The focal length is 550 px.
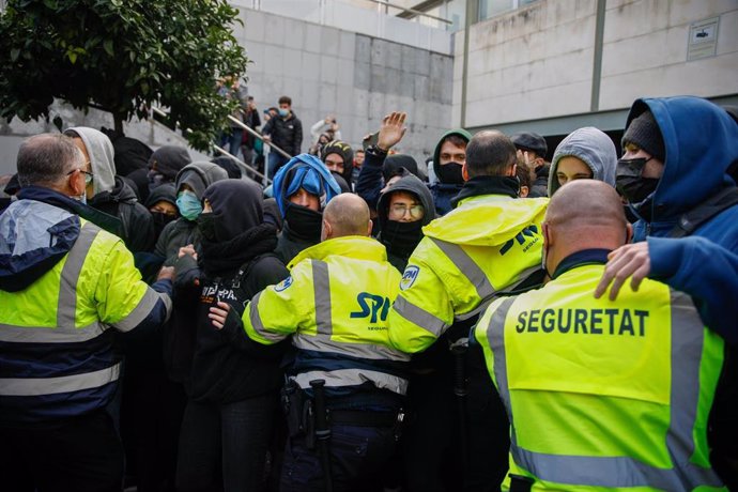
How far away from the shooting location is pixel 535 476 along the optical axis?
1.71 metres

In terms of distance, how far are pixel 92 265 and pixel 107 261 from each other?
2.7 inches

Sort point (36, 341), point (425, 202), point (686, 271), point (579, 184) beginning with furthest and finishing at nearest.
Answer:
point (425, 202), point (36, 341), point (579, 184), point (686, 271)

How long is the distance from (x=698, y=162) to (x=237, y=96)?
9.30 metres

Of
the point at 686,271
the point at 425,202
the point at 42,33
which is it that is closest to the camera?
the point at 686,271

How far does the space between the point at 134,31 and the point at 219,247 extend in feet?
8.71

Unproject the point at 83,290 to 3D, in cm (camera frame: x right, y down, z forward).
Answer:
(-135, 21, 261)

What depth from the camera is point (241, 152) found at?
11.2 m

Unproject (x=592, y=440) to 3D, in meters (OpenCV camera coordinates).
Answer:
(0.64, 0.56, 1.58)

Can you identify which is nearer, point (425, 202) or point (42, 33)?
point (425, 202)

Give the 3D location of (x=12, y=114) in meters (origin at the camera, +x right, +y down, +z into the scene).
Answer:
(-3.13, -1.15, 4.83)

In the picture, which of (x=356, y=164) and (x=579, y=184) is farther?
(x=356, y=164)

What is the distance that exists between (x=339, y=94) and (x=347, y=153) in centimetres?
939

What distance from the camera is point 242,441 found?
2902 millimetres

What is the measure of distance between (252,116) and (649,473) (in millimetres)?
10566

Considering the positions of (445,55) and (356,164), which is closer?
(356,164)

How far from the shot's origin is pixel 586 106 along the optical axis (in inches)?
503

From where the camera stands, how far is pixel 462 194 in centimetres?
280

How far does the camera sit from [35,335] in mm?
2557

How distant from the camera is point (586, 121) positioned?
1284 centimetres

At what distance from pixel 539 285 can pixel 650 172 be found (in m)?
0.74

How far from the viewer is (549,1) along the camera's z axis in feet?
44.4

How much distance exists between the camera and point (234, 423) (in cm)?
291
